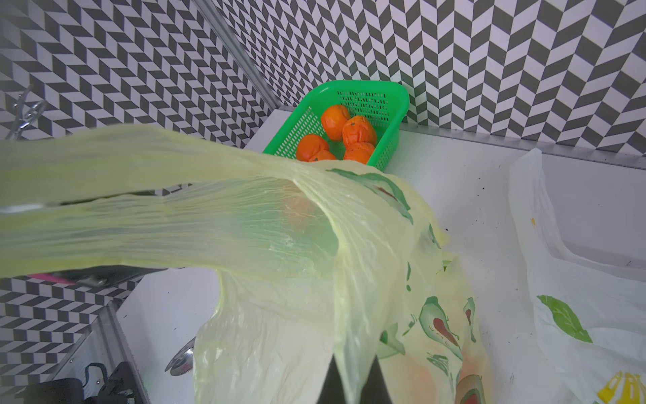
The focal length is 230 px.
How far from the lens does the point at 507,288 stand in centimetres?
30.8

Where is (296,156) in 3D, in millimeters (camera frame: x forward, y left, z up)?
(537, 100, 123)

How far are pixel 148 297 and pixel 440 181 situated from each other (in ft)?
2.345

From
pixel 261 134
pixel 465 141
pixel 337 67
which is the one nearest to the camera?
pixel 465 141

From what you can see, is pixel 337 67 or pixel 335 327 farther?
pixel 337 67

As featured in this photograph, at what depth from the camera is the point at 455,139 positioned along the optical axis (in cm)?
44.5

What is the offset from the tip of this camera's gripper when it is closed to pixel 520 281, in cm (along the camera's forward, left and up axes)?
(21.0, -24.5, -3.8)

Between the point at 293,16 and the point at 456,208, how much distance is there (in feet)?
1.593

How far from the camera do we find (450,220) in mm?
378

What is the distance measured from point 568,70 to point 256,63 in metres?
0.720

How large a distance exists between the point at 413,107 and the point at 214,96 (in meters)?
0.568

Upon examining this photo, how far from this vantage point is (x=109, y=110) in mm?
514

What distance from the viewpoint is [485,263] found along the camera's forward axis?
330 millimetres

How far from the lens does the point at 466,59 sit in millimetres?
341

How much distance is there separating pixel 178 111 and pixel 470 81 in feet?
2.275

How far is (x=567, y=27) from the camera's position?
257 mm

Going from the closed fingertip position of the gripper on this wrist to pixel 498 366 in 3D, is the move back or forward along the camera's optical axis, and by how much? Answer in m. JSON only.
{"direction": "forward", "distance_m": 0.180}

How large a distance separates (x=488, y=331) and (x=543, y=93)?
1.038ft

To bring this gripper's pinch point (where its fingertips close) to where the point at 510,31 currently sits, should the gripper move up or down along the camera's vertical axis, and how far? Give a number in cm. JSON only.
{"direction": "up", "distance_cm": 26.5}

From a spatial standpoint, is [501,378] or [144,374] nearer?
[501,378]

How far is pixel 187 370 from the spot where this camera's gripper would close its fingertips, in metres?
0.490

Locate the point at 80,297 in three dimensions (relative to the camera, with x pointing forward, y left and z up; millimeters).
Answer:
(584, 670, -207)

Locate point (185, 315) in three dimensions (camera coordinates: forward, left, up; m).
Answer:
(0.484, 0.332, -0.210)

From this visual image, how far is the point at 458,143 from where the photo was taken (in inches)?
17.14

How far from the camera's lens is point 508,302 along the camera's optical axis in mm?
300

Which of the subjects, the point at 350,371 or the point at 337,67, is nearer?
the point at 350,371

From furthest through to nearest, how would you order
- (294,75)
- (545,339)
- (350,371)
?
(294,75) > (545,339) > (350,371)
